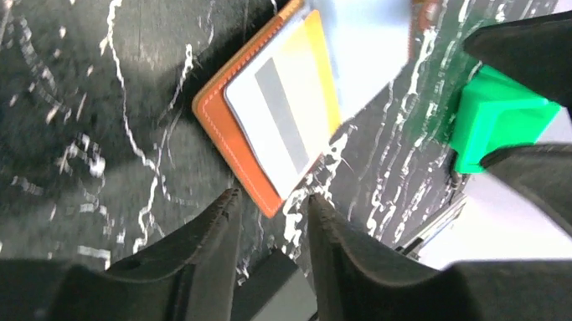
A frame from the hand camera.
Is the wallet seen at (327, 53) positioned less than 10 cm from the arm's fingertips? yes
